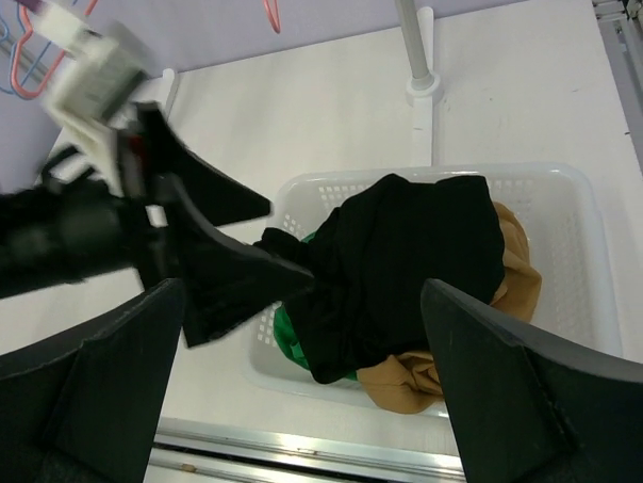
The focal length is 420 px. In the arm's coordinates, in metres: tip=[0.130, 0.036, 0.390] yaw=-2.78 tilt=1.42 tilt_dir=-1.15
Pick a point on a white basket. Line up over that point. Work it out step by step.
White basket: pixel (584, 282)
Going straight down, the gripper lands at: (403, 398)
Error right in the image ~ 0.175 m
Error up in the image ~ 0.097 m
Image right, in the arm's axes = (cos(yaw), sin(yaw)) = (cos(-2.78), sin(-2.78)) = (-0.935, -0.354)
Image up, in the arm's axes = (-sin(yaw), cos(yaw)) = (0.354, -0.935)
Move = error right * image right + error up * image up = 0.175 * (-0.935, -0.354) + 0.097 * (0.354, -0.935) = (-0.129, -0.153) m
Goal = tip + move = (0.130, 0.036) + (-0.129, -0.153) = (0.001, -0.117) m
Length of the move = sqrt((-0.129)**2 + (-0.153)**2) = 0.200 m
Already lined up (within 0.02 m)? 0.200 >= 0.02, so no
